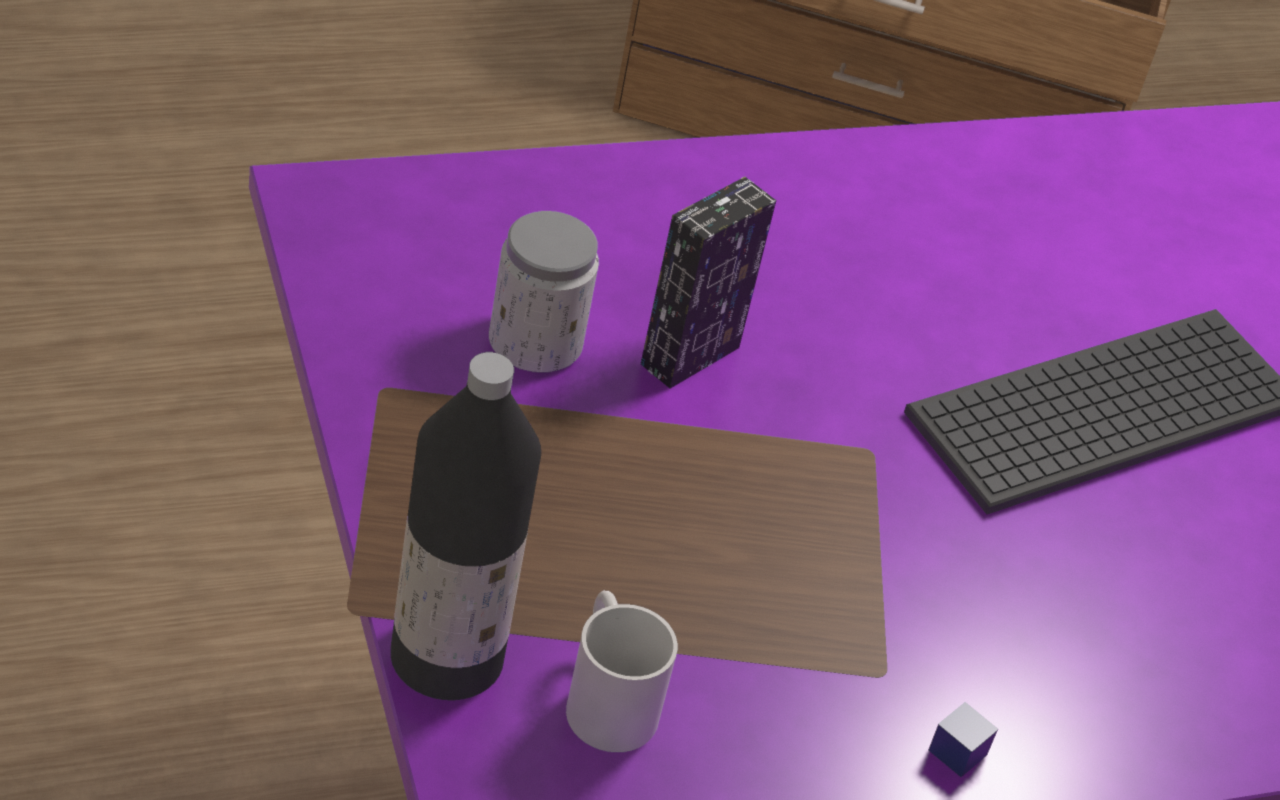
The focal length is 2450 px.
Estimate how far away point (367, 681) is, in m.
3.02
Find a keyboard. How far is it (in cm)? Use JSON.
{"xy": [1098, 410], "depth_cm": 217.2}
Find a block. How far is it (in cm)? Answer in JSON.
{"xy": [963, 739], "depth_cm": 185.9}
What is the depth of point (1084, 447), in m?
2.13
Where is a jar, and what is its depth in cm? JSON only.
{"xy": [544, 291], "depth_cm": 204.4}
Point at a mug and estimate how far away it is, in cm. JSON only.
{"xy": [613, 697], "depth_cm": 179.7}
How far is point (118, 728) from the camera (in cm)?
291.8
